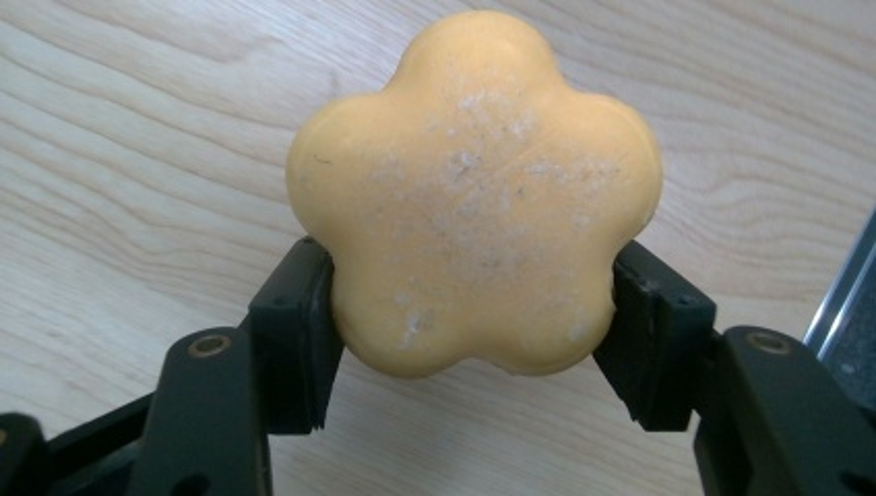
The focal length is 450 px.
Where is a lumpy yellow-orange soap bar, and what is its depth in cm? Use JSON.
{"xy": [476, 174], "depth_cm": 6.9}
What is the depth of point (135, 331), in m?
0.138
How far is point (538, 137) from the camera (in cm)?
6.9
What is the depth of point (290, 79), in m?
0.133
